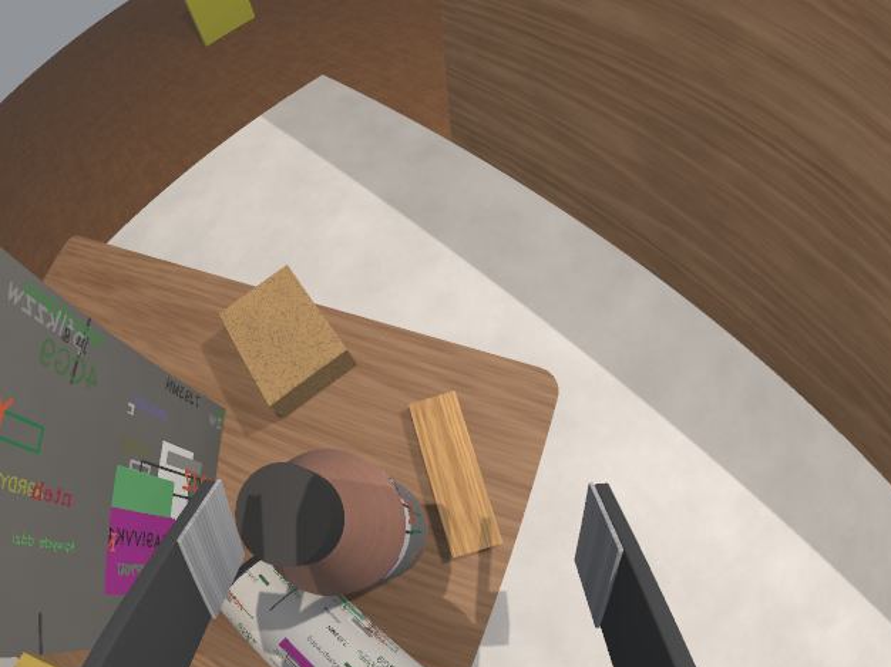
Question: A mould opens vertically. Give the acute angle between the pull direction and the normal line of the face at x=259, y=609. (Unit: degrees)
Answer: 1

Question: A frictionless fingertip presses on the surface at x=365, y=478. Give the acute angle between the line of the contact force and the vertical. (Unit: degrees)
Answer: 61

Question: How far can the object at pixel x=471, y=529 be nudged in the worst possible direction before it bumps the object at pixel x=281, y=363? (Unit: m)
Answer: 0.042

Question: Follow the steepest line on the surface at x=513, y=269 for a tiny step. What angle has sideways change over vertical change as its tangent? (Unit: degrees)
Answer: 90

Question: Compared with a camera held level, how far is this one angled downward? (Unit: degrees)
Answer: 64

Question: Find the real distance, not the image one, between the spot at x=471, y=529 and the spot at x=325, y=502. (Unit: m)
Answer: 0.129

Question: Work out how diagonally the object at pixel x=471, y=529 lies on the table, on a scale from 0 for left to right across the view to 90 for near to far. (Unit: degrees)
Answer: 74

